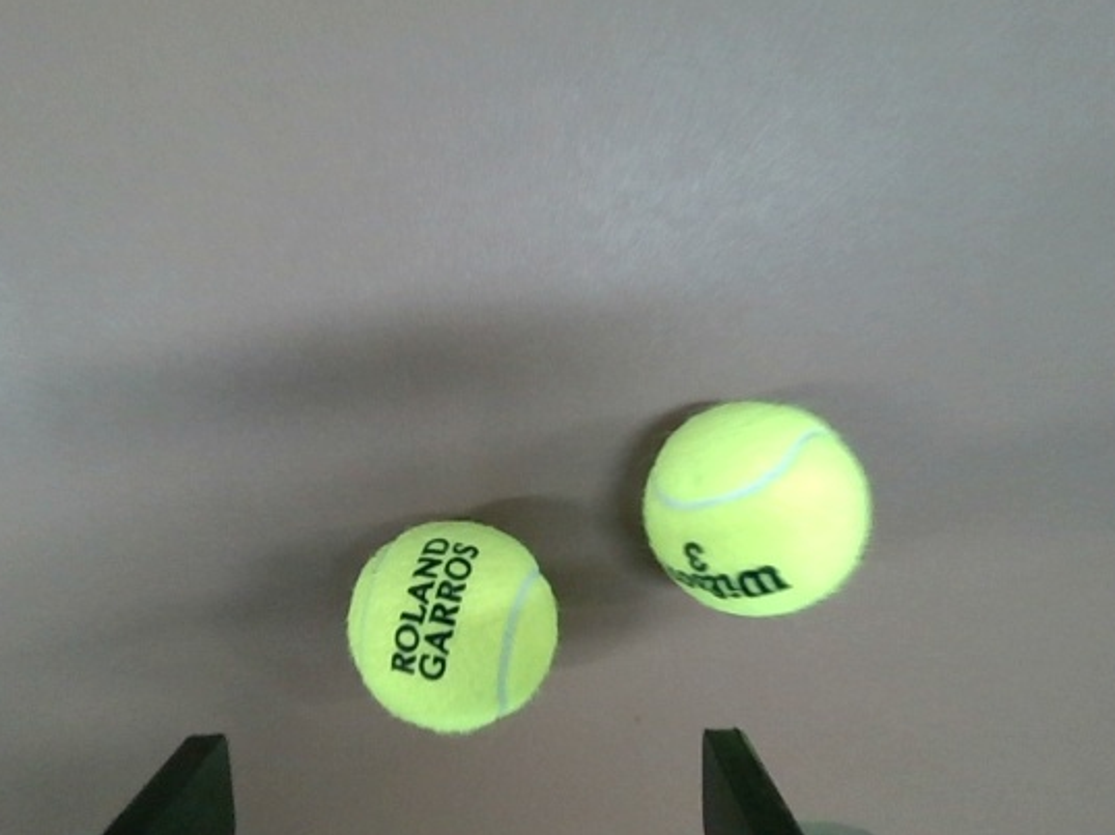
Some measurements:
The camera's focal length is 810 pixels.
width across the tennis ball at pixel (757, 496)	0.07 m
